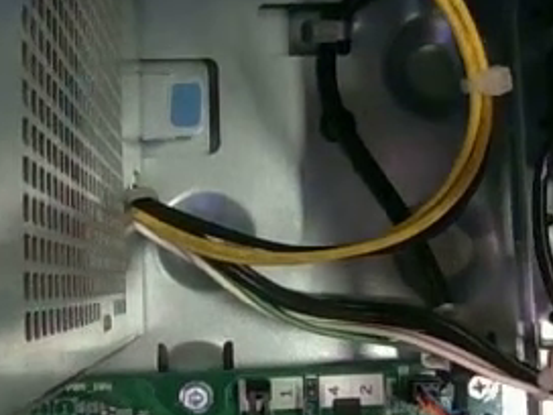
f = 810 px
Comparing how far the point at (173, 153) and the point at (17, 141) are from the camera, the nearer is the point at (17, 141).
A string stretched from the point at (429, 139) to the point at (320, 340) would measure 6.3 centimetres.
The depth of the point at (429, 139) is 22.6 centimetres.
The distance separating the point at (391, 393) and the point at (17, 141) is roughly 14.8 centimetres.
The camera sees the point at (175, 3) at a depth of 22.6 centimetres.
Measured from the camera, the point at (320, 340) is 21.6 centimetres away.
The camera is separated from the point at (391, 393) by 20.8 centimetres.
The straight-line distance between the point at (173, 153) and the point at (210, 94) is 1.9 centimetres.
